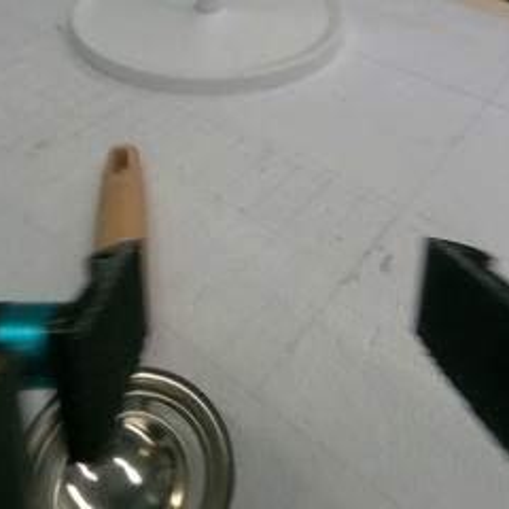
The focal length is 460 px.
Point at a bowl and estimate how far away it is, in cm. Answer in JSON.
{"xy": [136, 467], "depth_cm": 14.9}
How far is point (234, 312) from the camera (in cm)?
19.4
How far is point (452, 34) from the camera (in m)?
0.35
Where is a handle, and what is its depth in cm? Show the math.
Position in the image: (119, 200)
Edges: (98, 198), (145, 198)
Apparent size = 145 − 98 = 47 px
Real size ≈ 2.2 cm
Depth = focal length × real size ÷ apparent size = 460 × 2.2 ÷ 47 = 21.5 cm
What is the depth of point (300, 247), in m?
0.22
